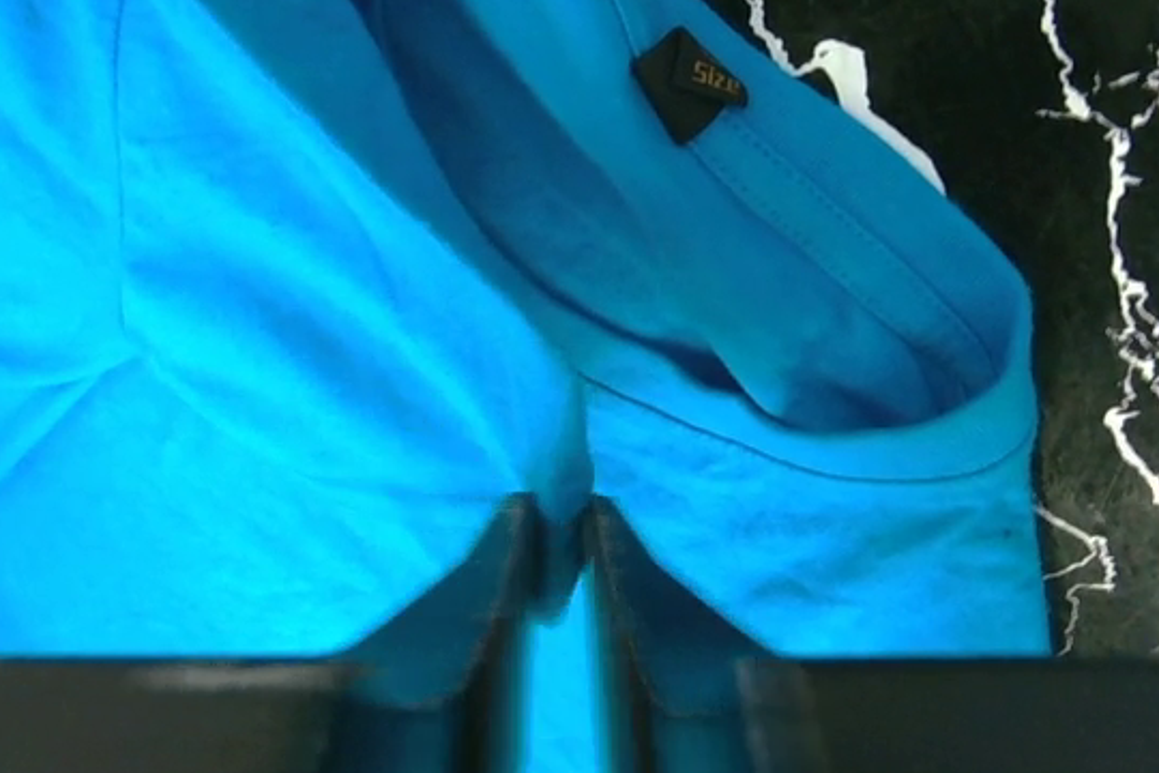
- Suppose someone pokes the neckline so it slides right in the picture; does it go away from the centre or toward the centre of the frame?
A: away from the centre B: toward the centre
- A
- Which way should the camera pan to push the neckline out of the frame as quickly as possible: left or right?
A: right B: left
- B
